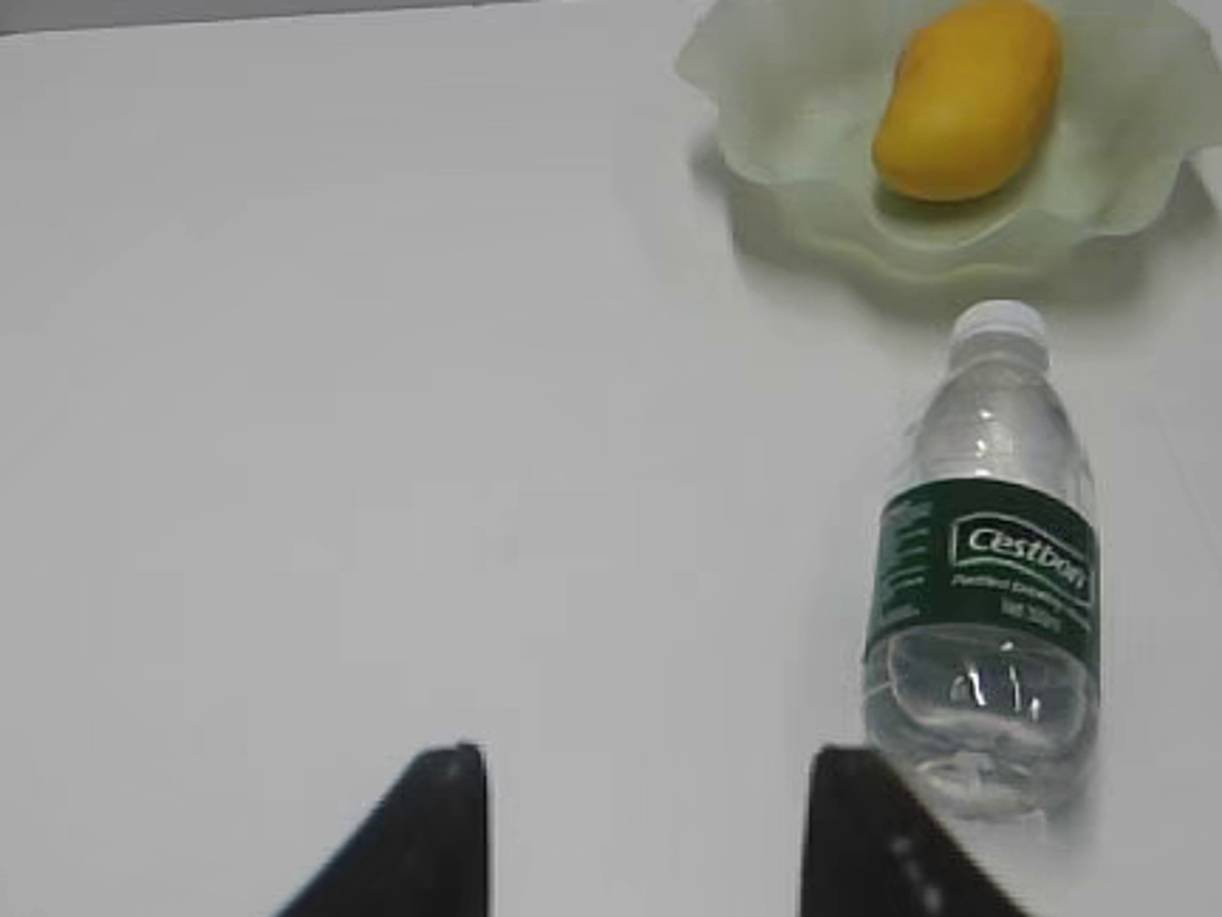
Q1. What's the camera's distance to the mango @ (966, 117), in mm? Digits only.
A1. 540

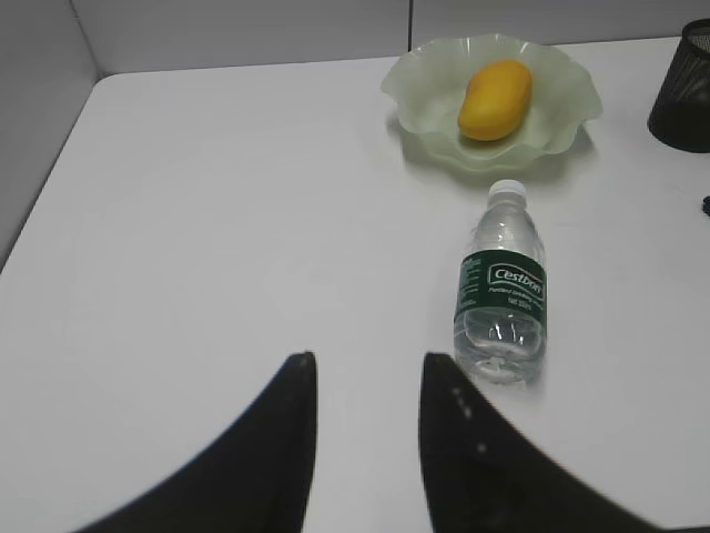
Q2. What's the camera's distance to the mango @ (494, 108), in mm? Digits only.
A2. 539

